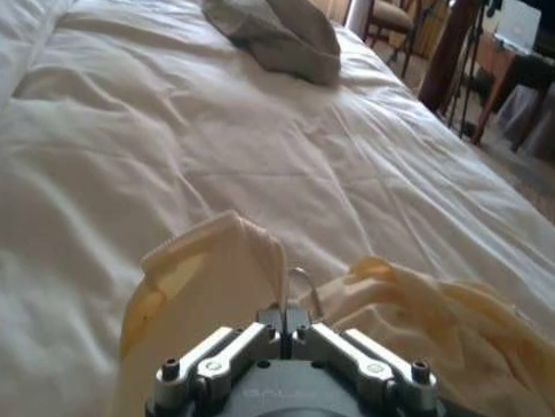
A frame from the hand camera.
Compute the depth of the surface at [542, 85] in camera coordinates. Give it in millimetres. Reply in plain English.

The camera is 3171 mm from the surface at [542, 85].

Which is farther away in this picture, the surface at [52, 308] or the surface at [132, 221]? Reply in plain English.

That would be the surface at [132, 221].

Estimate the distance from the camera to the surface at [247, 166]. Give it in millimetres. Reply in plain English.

Depth: 623 mm.

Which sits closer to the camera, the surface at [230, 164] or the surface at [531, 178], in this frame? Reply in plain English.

The surface at [230, 164] is nearer the lens.

